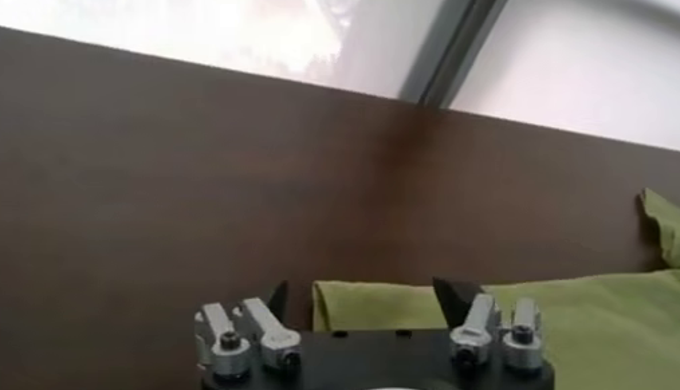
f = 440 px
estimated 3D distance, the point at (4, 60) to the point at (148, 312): 21.6 centimetres
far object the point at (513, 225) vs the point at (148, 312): the point at (513, 225)
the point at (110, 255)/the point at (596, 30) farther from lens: the point at (596, 30)
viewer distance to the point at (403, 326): 24.3 centimetres
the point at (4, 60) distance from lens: 29.0 centimetres
